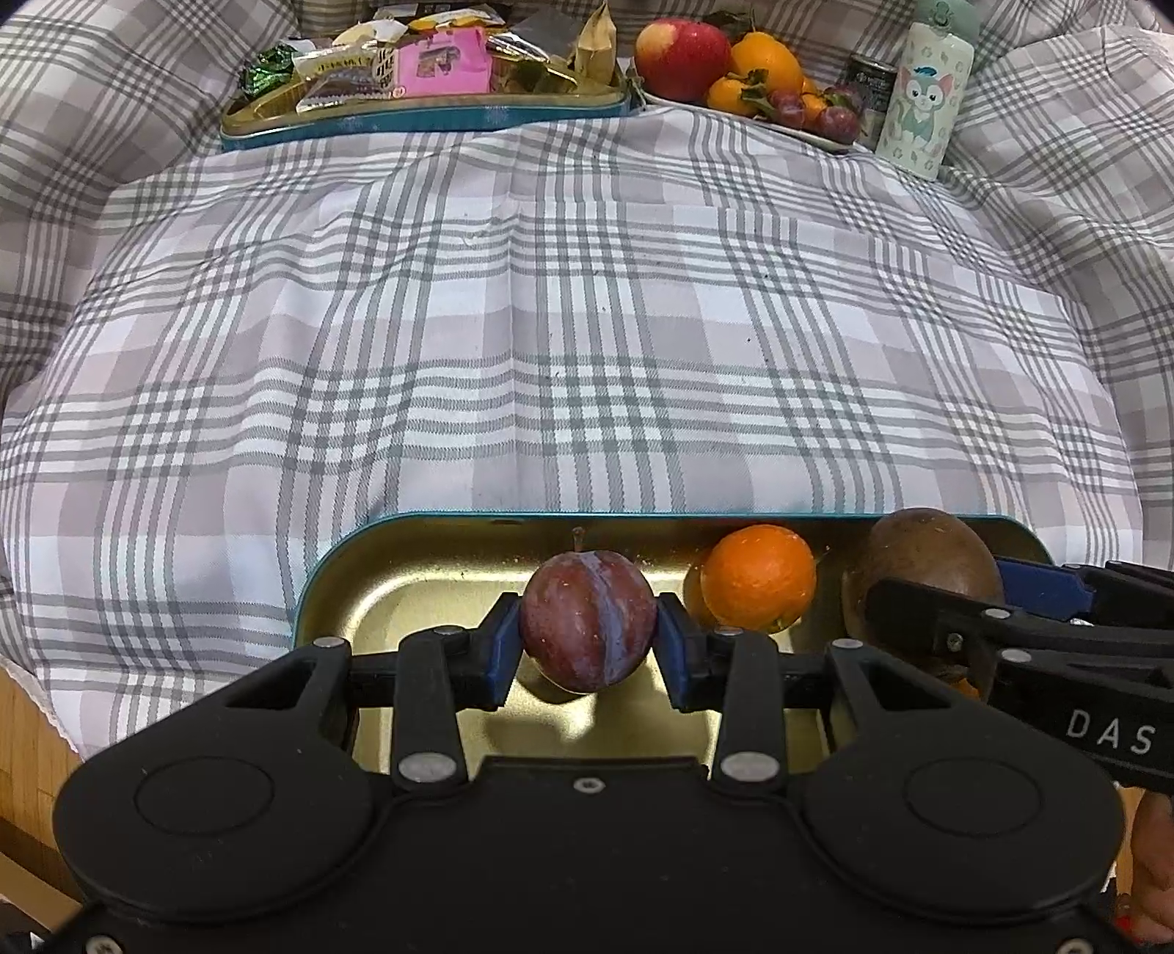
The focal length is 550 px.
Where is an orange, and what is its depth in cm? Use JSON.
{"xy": [760, 578], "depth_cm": 16.7}
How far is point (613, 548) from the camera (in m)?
0.18
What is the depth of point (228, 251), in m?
0.23
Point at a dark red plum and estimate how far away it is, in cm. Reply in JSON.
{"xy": [588, 632], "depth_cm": 12.9}
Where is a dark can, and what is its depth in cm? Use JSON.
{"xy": [866, 81], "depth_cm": 36.3}
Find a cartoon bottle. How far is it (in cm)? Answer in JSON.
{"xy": [921, 96], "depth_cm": 32.2}
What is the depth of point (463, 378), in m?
0.20
